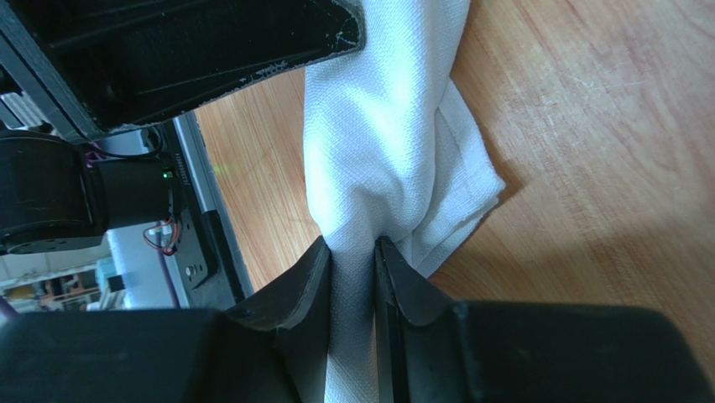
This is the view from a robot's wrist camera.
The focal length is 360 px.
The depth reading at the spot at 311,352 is 8 centimetres.
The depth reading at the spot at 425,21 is 11 centimetres.
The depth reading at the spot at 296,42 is 11 centimetres.
